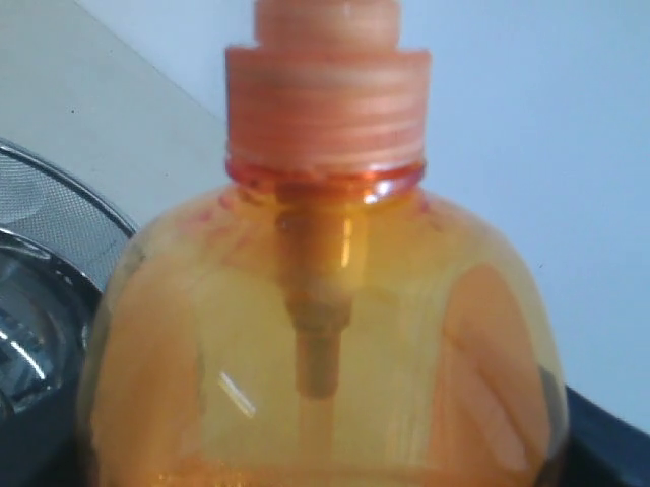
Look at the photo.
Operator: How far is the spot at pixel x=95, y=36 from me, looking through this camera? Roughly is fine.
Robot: 619 mm
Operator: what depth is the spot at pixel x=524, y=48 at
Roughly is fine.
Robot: 469 mm
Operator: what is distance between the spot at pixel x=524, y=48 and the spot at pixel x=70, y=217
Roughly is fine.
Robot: 413 mm
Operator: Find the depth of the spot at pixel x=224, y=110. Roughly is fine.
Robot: 615 mm
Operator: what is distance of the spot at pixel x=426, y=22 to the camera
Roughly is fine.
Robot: 496 mm
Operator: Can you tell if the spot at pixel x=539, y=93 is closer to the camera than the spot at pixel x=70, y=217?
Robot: no
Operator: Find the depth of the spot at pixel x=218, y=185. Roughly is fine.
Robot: 488 mm
